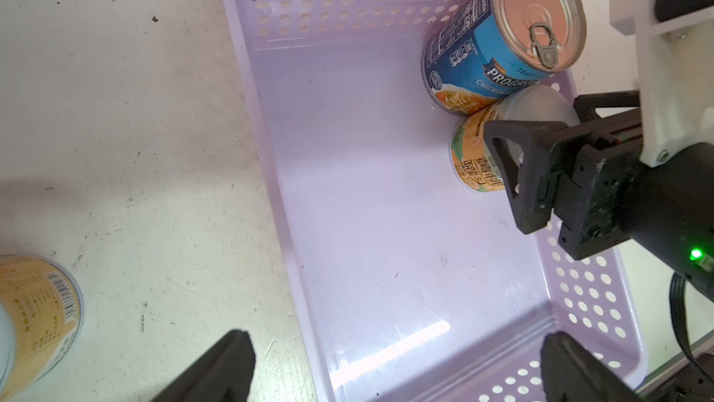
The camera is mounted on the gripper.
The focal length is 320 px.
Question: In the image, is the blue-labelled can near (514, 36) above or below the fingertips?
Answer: Above.

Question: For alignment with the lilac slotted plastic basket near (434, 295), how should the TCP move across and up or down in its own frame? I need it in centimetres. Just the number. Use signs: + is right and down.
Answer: [+3.5, +13.7]

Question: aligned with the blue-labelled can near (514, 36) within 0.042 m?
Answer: No.

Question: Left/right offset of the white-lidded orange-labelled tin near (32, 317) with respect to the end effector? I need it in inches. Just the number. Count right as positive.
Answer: -7.0

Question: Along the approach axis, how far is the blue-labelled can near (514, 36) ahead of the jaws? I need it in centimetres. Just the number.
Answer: 16.8

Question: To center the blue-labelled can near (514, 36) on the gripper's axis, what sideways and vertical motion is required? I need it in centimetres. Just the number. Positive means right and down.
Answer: [+8.0, -6.5]

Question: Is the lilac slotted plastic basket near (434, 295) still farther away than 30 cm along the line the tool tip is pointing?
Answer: No.

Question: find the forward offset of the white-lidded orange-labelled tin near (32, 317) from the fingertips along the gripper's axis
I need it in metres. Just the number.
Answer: 0.047

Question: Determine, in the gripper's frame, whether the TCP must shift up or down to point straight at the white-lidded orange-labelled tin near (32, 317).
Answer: down

